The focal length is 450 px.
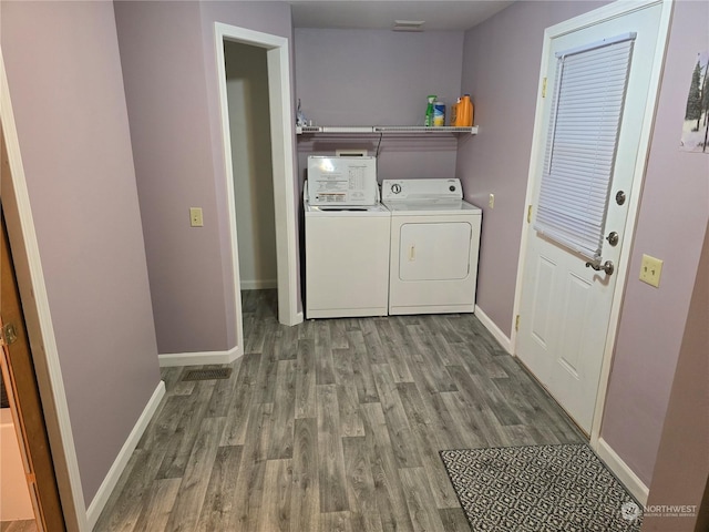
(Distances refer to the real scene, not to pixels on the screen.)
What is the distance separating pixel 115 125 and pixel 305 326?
6.79 feet

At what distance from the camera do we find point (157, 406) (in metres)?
2.62

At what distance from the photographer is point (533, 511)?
1.91 metres

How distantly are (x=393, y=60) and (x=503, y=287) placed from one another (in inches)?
88.9

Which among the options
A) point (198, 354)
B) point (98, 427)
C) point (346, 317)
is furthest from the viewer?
point (346, 317)

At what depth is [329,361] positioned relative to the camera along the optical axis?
10.3ft

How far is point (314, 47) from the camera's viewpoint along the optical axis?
396 cm

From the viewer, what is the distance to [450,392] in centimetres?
278

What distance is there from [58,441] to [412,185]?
3.25 metres

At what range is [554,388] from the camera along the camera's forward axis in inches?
105

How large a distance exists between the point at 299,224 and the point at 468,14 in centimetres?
210

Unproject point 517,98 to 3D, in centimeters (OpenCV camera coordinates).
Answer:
(109, -112, 302)

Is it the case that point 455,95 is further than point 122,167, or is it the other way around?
point 455,95

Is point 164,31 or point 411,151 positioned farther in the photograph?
point 411,151

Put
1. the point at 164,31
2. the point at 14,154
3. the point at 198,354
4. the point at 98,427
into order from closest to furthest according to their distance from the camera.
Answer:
1. the point at 14,154
2. the point at 98,427
3. the point at 164,31
4. the point at 198,354

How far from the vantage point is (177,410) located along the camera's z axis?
8.53 ft

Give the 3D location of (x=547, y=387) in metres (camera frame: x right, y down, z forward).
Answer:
(1.18, 0.74, 2.76)

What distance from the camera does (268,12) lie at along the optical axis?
2.93 m

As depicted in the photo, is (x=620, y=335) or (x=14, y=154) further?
(x=620, y=335)

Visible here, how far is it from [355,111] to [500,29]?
140 centimetres

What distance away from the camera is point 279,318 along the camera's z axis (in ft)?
12.3

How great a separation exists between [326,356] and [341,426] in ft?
2.61

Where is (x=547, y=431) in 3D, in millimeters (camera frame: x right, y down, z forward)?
(1033, 885, 2422)
